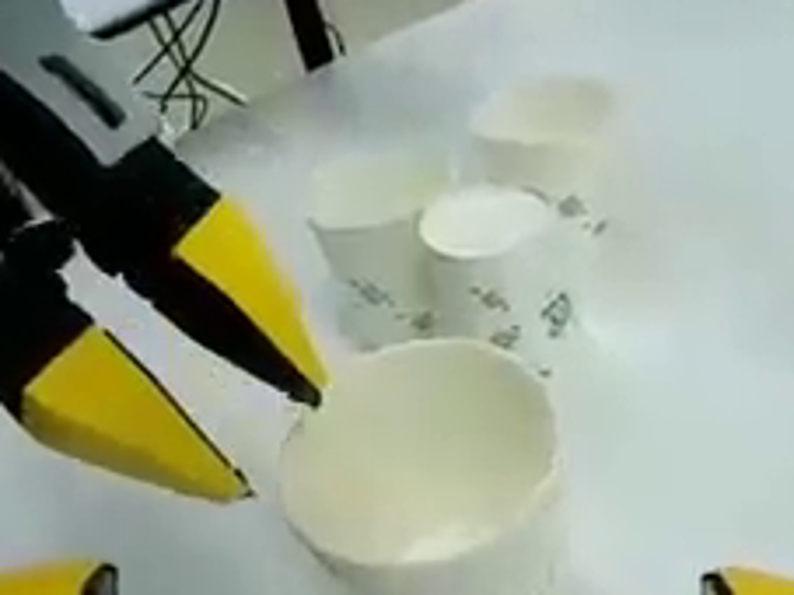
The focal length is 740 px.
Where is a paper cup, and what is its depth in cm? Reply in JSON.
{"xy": [494, 239], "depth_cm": 27.1}
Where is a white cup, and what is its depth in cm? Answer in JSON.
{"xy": [424, 460], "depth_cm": 21.3}
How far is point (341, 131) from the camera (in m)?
0.58
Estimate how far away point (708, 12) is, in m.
0.66
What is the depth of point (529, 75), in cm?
60.0
